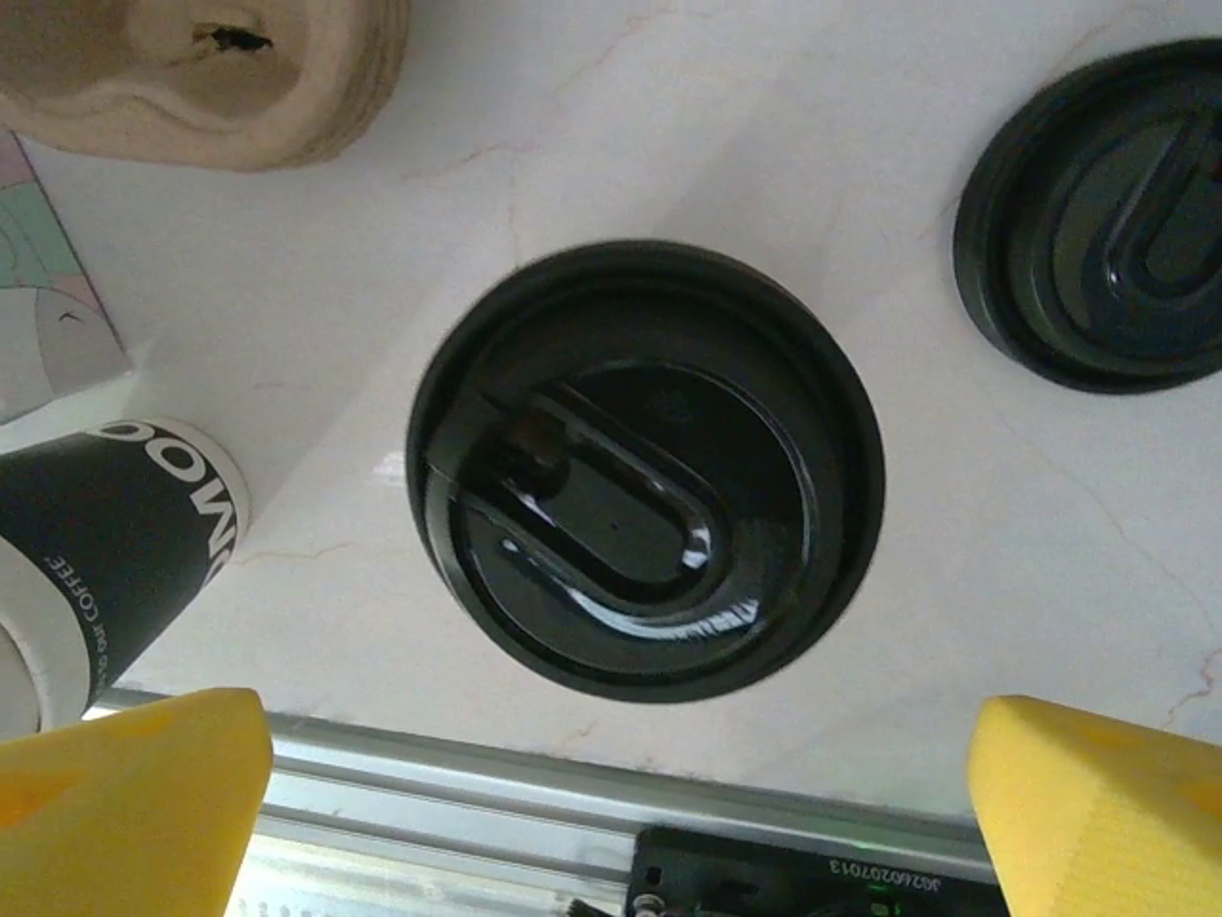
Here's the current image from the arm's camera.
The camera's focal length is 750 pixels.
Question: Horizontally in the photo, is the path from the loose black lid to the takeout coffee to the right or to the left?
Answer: left

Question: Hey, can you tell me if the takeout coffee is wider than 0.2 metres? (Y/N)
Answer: N

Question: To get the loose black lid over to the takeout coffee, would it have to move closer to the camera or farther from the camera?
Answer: closer

